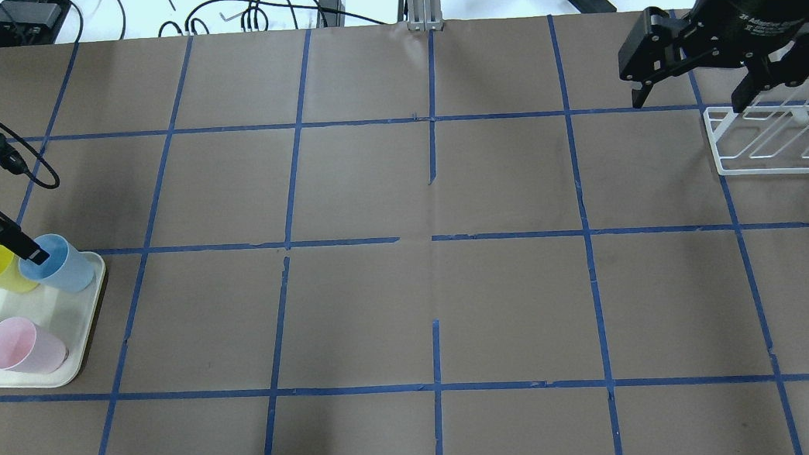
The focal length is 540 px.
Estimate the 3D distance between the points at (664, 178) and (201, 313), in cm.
78.6
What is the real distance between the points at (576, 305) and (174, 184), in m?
0.711
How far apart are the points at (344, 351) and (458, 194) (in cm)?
31.9
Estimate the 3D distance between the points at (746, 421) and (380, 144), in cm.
70.6
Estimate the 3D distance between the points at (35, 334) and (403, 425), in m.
0.551
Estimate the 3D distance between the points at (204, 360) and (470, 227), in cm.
46.4
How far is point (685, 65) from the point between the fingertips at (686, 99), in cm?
7.7
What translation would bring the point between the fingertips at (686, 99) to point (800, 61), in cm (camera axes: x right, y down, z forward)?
5.4, -1.0, -7.6
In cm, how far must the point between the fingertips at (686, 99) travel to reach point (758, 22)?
14.2
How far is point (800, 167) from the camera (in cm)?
89.8
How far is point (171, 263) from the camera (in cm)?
89.4
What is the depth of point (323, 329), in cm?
83.1
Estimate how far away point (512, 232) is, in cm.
87.7
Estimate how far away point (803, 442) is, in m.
0.731
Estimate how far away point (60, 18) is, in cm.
123.8
